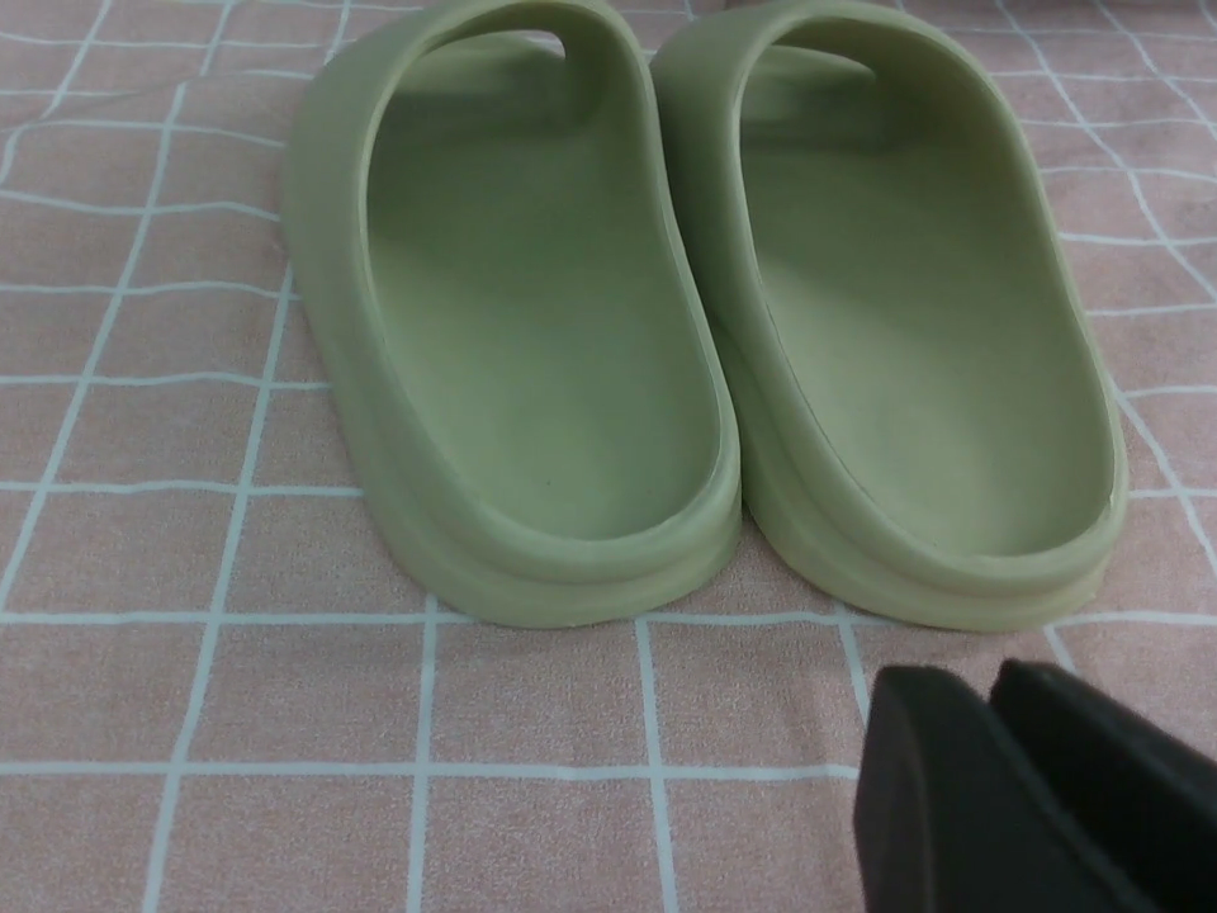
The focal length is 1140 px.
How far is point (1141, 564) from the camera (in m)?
0.281
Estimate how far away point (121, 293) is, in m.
0.338
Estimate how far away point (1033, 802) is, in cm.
9.1
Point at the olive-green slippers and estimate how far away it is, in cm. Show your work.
Location: (692, 320)
Endpoints: (309, 315), (1083, 315)
Size in the image = 1083 - 309 = 774 px
Real size ~ 19.5 cm
Depth = focal length * real size / size in the image = 1140 * 19.5 / 774 = 28.7 cm
